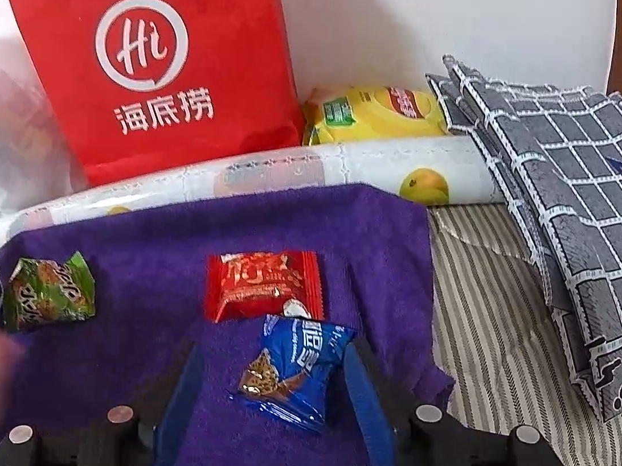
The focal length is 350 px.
which is deeper the red paper bag or the blue packet seen at column 297, row 369
Tell me briefly.
Answer:
the red paper bag
what's the real distance the rolled mat seen at column 280, row 170 to the green snack packet seen at column 49, row 289
Answer in cm. Tell me briefly.
Answer:
roughly 19.2 centimeters
I want to know how far the purple towel is from the camera. Answer in cm. Answer in a sentence.
Answer:
I'd say 23.7 centimeters.
Distance from camera: which is greater, the rolled mat or the red packet seen at column 263, row 284? Answer in a sentence.
Answer:
The rolled mat is more distant.
Find the depth of the green snack packet seen at column 49, row 289. Answer in cm. Tell me briefly.
Answer:
Looks like 21.7 centimeters.
